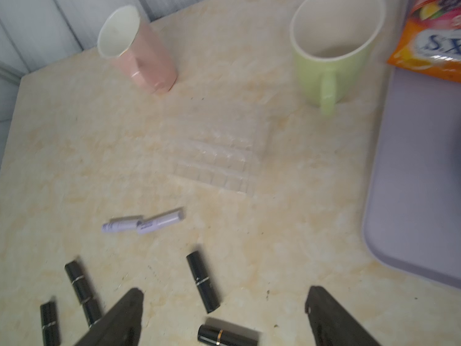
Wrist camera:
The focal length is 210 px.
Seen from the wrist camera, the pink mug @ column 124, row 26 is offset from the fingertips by 16 centimetres left.
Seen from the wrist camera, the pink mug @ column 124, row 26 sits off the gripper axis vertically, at 14 centimetres up.
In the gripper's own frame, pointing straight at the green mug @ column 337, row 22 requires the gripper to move up.
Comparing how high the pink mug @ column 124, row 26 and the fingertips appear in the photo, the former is higher.
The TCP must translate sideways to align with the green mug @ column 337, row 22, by 12 centimetres right.
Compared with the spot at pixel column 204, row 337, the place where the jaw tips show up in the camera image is higher.
